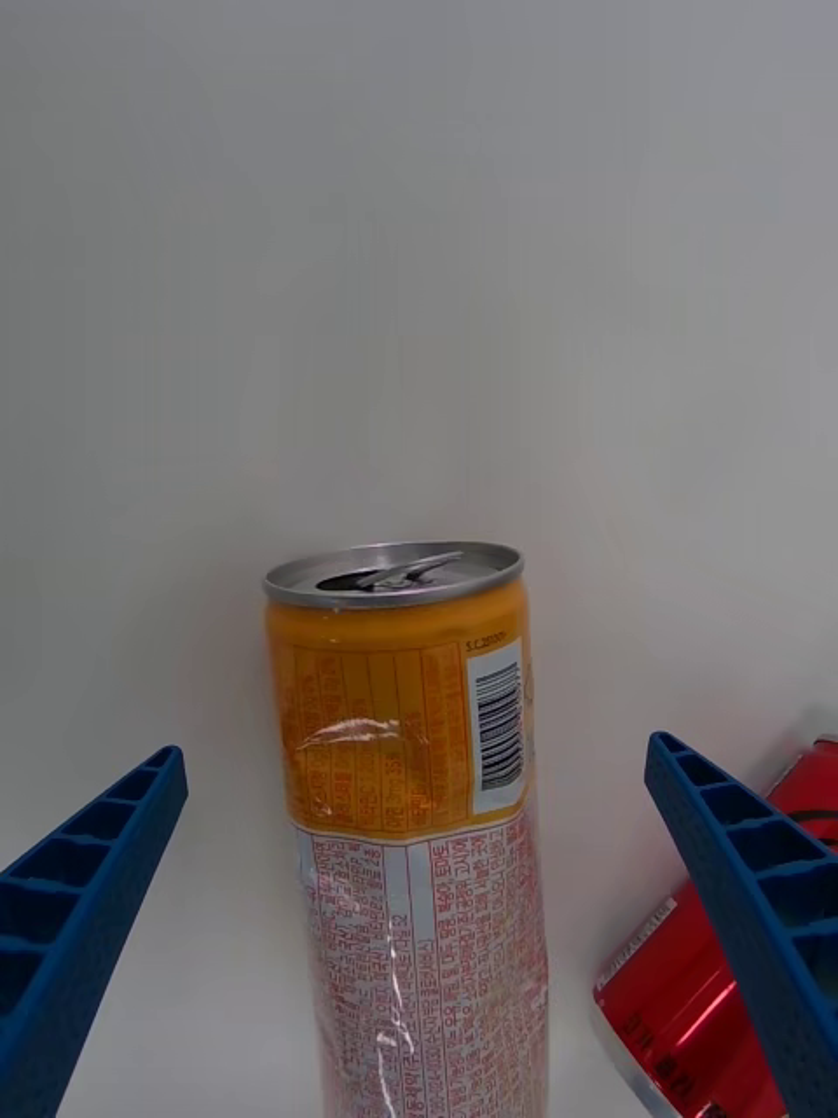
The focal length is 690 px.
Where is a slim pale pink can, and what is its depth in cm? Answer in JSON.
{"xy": [418, 821], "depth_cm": 12.0}
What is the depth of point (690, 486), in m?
0.187
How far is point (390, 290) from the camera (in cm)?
15.8
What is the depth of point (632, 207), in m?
0.170
